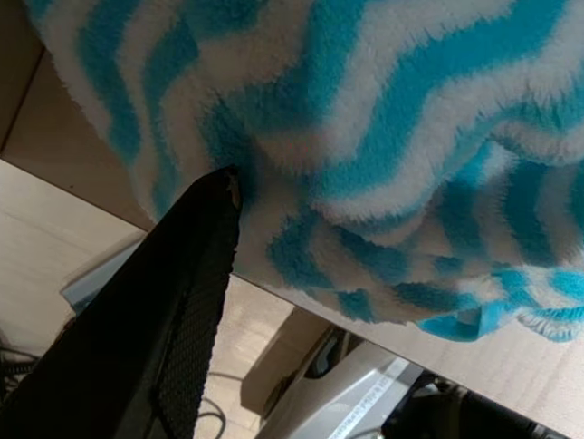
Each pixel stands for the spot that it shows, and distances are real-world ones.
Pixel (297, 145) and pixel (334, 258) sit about 3.7 centimeters from each other.
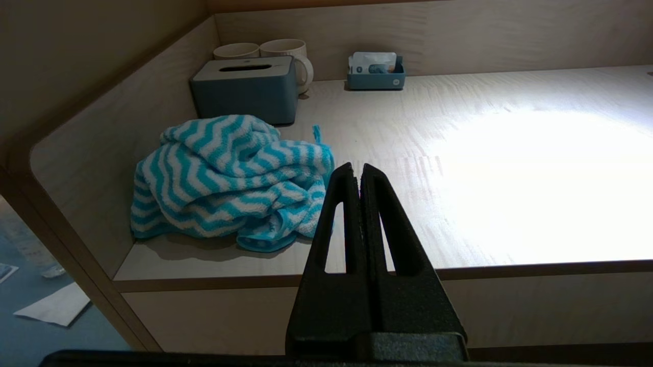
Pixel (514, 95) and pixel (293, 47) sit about 44.0 centimeters from each other.
